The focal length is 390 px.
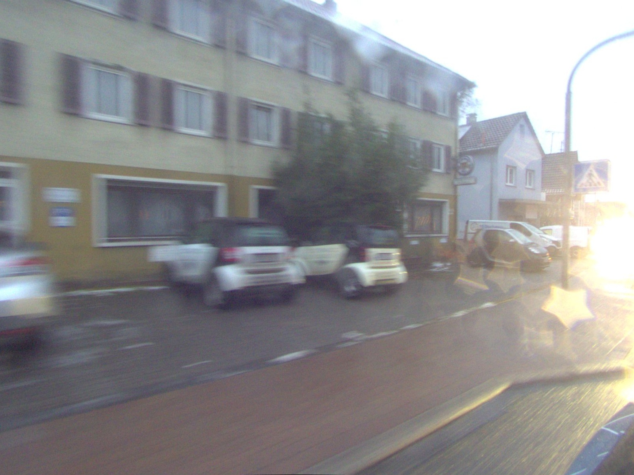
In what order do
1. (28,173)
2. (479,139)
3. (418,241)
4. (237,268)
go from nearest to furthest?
(237,268) → (28,173) → (418,241) → (479,139)

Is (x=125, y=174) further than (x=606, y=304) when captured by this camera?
Yes

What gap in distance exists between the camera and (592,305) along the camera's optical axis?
8136mm

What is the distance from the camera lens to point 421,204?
17.5 m

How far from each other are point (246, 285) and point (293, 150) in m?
6.79

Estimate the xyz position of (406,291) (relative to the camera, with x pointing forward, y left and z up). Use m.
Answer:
(8.95, -1.99, -1.16)

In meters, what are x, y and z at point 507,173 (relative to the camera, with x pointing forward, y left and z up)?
(25.54, -12.02, 3.89)

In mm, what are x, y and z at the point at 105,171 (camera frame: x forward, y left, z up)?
(8770, 4849, 1462)

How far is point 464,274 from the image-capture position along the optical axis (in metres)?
12.6

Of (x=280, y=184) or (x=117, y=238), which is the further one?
(x=280, y=184)

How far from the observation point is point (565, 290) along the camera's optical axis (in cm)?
996

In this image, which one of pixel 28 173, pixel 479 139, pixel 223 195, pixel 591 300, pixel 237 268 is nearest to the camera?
pixel 237 268

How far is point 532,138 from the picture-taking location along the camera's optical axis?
27.8 m

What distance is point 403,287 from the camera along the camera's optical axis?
9.75 meters

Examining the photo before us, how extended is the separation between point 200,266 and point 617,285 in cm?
1139

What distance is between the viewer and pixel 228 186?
35.6 feet

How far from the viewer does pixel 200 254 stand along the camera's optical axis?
22.8ft

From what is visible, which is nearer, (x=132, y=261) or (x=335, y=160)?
(x=132, y=261)

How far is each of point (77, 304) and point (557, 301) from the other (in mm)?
9338

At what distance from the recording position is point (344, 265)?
8305mm

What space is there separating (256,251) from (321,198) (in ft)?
13.2

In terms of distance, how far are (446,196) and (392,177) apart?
8197 millimetres

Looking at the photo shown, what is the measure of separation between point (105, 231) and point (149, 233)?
1069mm
